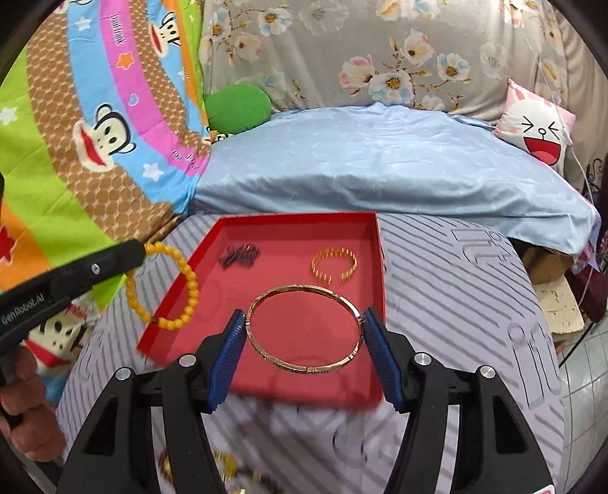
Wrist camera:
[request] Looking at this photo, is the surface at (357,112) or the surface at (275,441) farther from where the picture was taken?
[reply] surface at (357,112)
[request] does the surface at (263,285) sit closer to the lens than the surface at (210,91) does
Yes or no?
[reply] yes
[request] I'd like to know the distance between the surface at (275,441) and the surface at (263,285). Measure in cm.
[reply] 19.1
